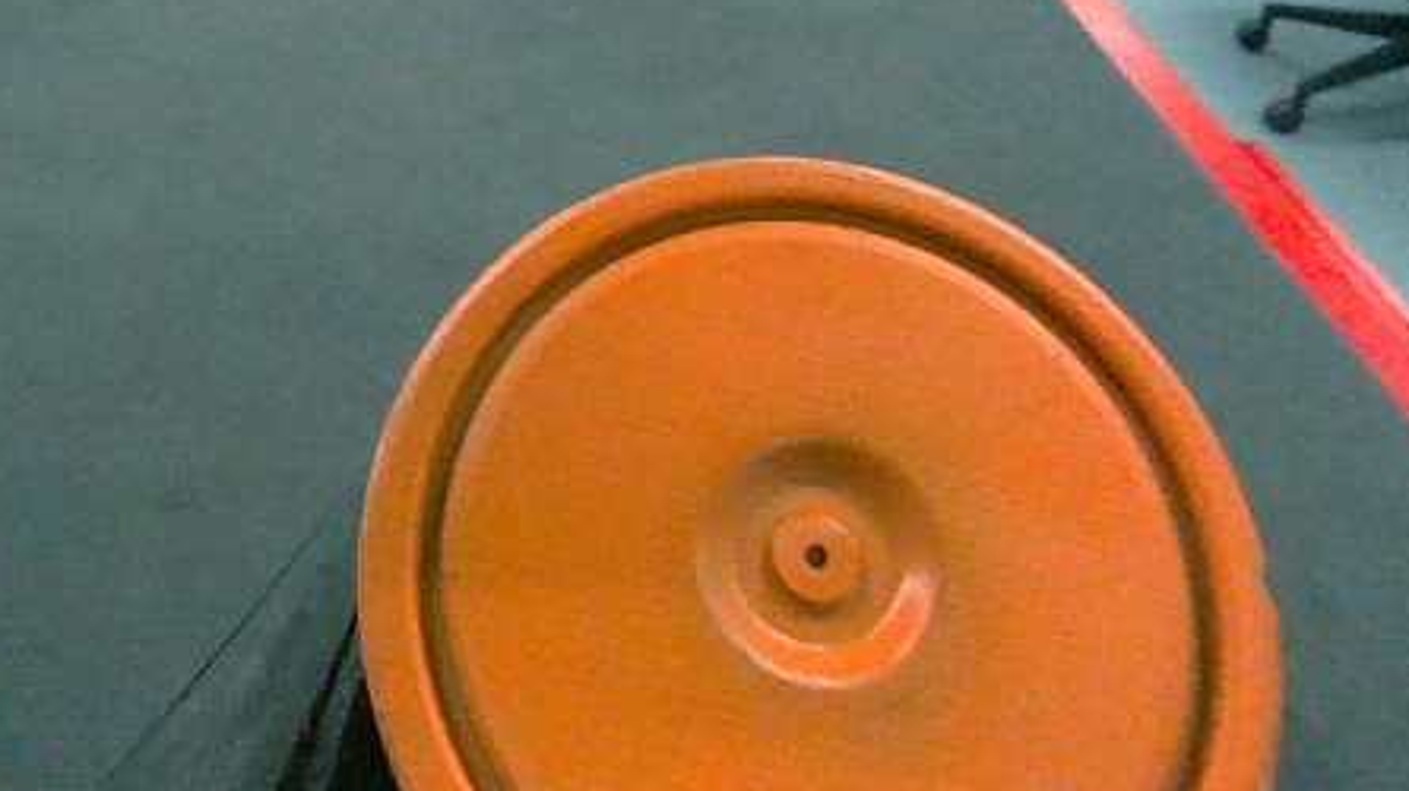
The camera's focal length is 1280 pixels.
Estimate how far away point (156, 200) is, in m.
0.52
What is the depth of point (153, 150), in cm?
54.9
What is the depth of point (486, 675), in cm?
6.7
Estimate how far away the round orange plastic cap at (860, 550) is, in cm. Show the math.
True span ≈ 4.7 cm
Edge pixels: (362, 550), (1258, 550)
Apparent span = 1258 − 362 = 896 px
Distance = focal length × true span / apparent span = 1280 × 4.7 / 896 = 6.7 cm
